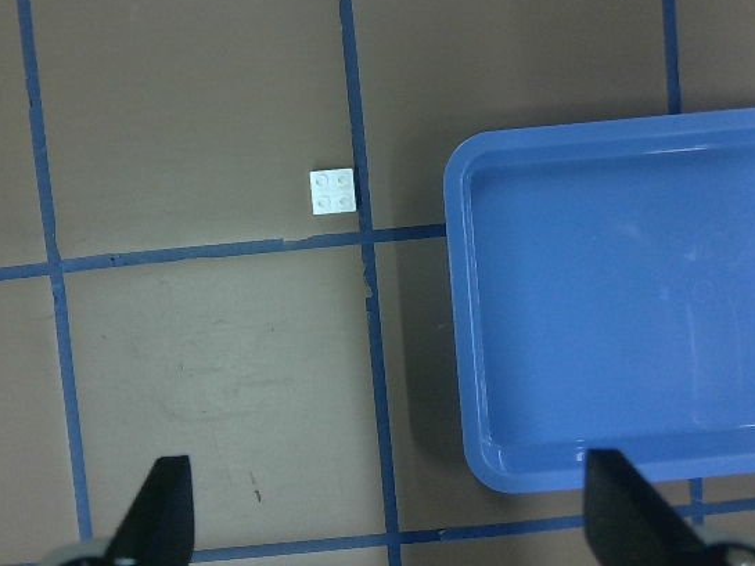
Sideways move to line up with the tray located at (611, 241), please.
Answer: Right 19.7 centimeters
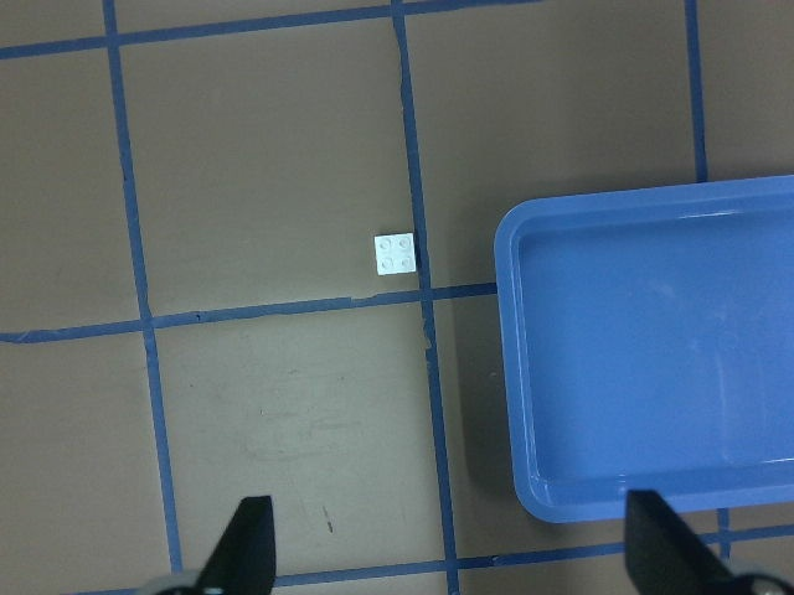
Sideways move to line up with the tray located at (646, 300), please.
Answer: Right 19.4 centimeters
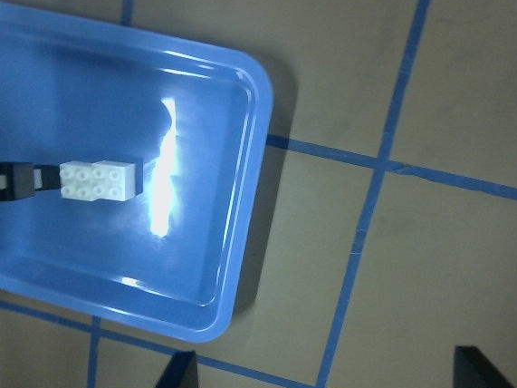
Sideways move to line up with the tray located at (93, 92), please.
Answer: Left 19.4 centimeters
